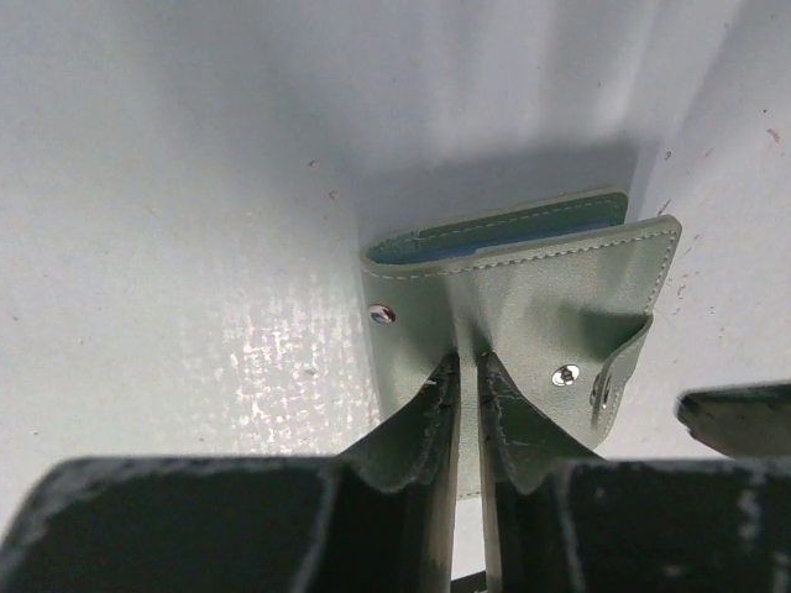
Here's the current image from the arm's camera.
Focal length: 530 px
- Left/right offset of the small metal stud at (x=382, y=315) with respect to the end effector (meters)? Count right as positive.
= -0.020
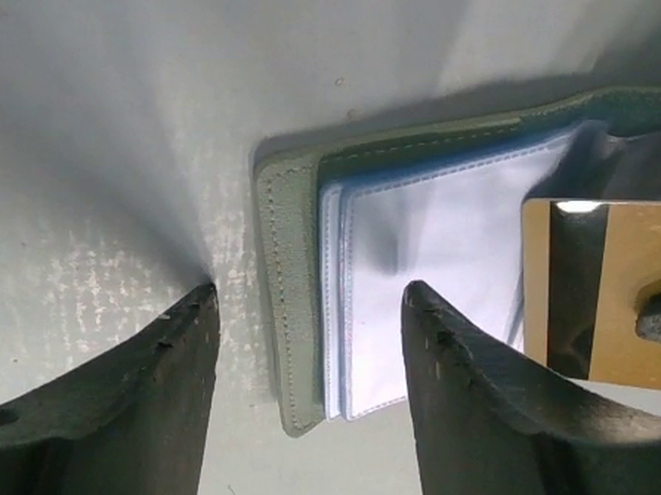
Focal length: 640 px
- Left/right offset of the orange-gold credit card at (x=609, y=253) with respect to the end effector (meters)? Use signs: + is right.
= +0.076
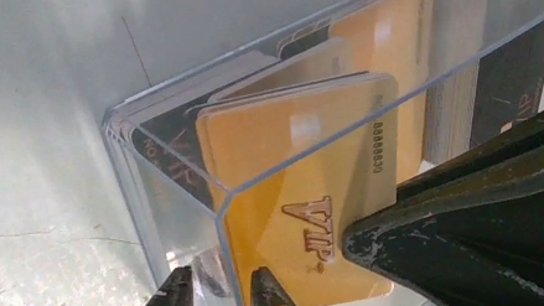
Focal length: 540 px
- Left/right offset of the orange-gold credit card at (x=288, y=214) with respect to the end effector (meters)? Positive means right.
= +0.021
